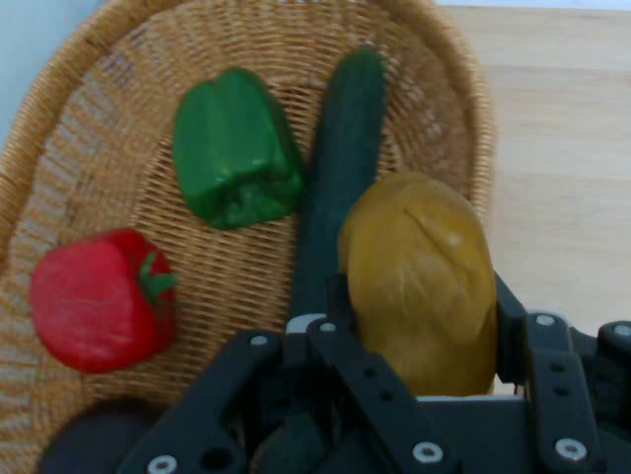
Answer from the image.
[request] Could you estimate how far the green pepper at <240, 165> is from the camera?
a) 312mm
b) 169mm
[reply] a
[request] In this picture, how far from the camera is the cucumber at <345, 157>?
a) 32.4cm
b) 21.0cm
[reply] a
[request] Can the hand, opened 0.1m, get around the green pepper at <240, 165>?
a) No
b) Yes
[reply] b
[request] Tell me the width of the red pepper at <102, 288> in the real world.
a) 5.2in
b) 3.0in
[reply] b
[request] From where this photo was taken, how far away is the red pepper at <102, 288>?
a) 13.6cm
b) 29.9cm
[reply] b
